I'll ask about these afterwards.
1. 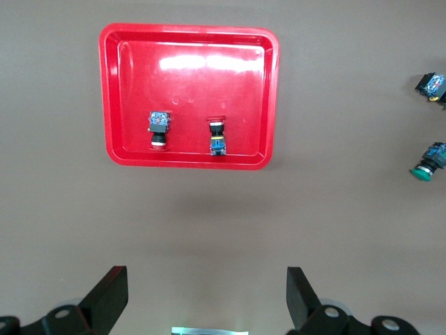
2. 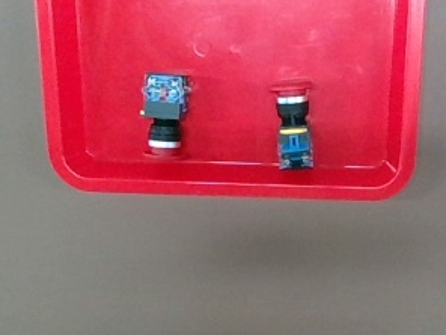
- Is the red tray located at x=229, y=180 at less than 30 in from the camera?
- yes
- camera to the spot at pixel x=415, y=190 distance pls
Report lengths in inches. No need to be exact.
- 21 in
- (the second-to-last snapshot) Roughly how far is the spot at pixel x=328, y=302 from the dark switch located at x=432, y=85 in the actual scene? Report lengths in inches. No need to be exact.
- 20 in
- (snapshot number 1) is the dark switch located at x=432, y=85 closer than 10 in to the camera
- no
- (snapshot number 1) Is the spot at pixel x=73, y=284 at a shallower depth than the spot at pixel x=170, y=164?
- no
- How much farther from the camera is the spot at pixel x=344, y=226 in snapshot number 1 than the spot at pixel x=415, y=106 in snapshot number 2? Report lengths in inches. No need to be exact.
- 4 in
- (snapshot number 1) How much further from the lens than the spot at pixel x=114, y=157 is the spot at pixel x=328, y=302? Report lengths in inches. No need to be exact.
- 4 in
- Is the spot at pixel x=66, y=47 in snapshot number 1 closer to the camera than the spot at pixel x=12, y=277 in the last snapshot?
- yes
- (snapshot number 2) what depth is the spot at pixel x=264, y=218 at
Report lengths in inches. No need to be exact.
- 22 in
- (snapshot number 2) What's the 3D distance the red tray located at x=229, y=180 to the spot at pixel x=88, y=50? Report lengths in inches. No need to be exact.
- 7 in
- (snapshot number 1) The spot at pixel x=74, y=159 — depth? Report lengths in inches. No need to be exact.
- 22 in
